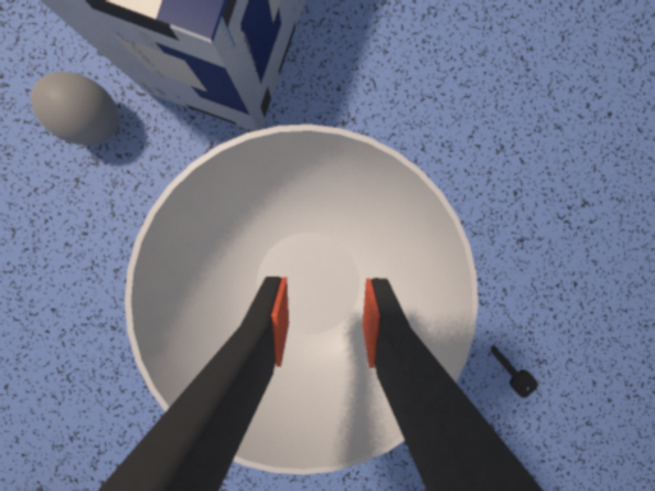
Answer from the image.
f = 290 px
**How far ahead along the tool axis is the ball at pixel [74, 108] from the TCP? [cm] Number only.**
9.1

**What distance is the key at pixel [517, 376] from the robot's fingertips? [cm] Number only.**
19.9

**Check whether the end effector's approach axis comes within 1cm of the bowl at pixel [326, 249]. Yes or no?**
No

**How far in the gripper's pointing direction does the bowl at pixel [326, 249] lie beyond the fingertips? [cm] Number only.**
9.7

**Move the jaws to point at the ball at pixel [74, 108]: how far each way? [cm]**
left: 14.8, then up: 7.0

